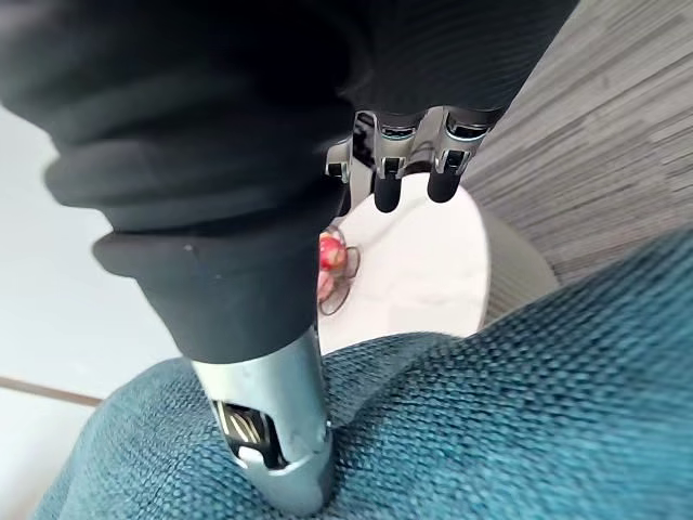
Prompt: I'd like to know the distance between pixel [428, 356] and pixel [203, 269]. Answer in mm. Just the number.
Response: 55

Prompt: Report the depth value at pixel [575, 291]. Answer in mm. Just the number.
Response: 68

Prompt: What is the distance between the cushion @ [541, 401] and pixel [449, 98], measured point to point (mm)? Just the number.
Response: 65

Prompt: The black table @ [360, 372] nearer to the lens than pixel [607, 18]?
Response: black table not visible

